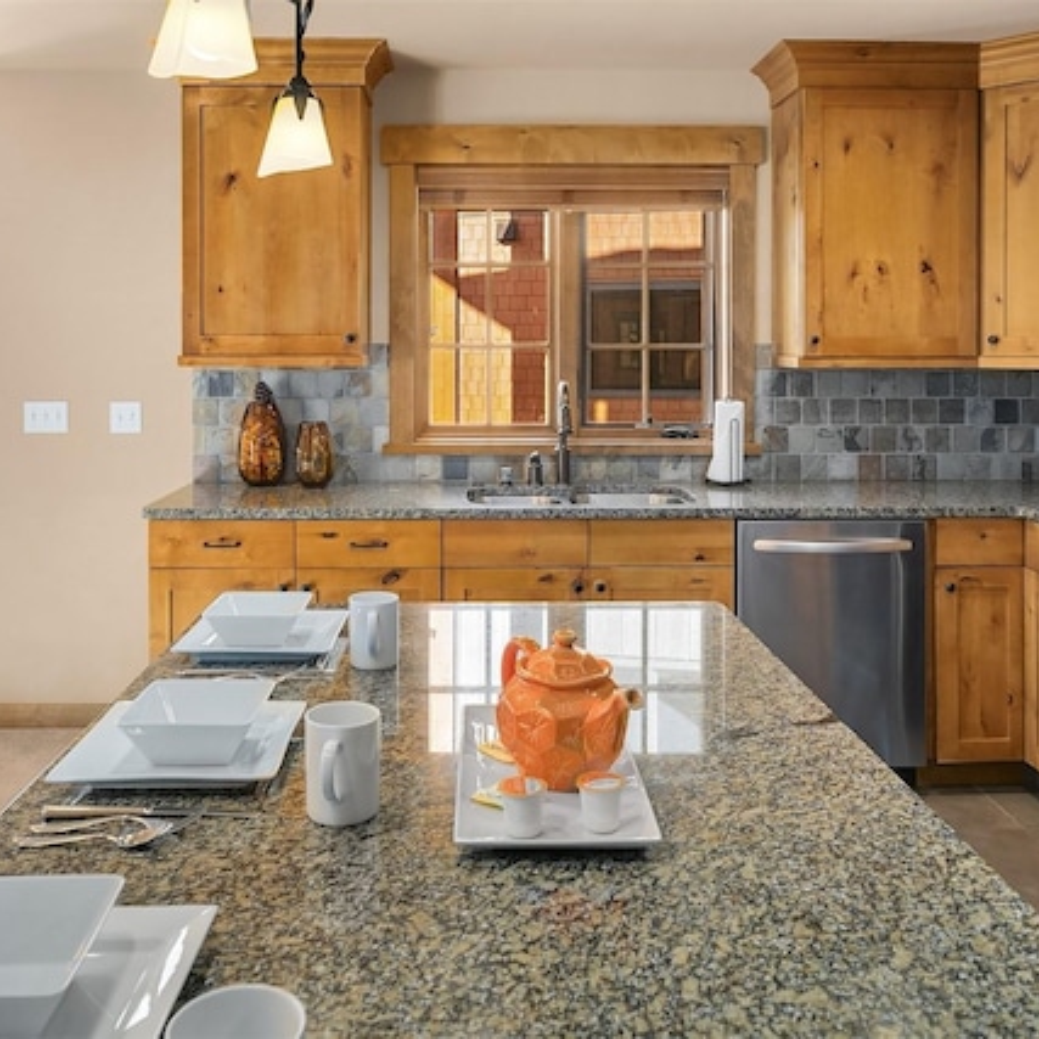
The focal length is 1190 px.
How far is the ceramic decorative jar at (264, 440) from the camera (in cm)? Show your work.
Endpoints: (262, 380), (261, 487)
Real span ≈ 37.8 cm
Span in pixels = √((262 − 261)² + (487 − 380)²) = 107 px
Distance from the camera = focal length × real span ÷ span in pixels = 1190 × 37.8 ÷ 107 = 420.4 cm
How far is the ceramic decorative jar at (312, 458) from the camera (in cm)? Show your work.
Endpoints: (314, 420), (314, 488)
Real span ≈ 24.2 cm
Span in pixels = 488 − 420 = 68 px
Distance from the camera = focal length × real span ÷ span in pixels = 1190 × 24.2 ÷ 68 = 423.5 cm
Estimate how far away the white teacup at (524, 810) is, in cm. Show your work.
Endpoints: (518, 774), (518, 838)
Real span ≈ 6.3 cm
Span in pixels = 838 − 774 = 64 px
Distance from the camera = focal length × real span ÷ span in pixels = 1190 × 6.3 ÷ 64 = 117.1 cm
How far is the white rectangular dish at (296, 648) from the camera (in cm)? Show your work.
Endpoints: (182, 637), (342, 635)
Real span ≈ 25.9 cm
Span in pixels = √((342 − 182)² + (637 − 635)²) = 160 px
Distance from the camera = focal length × real span ÷ span in pixels = 1190 × 25.9 ÷ 160 = 192.6 cm
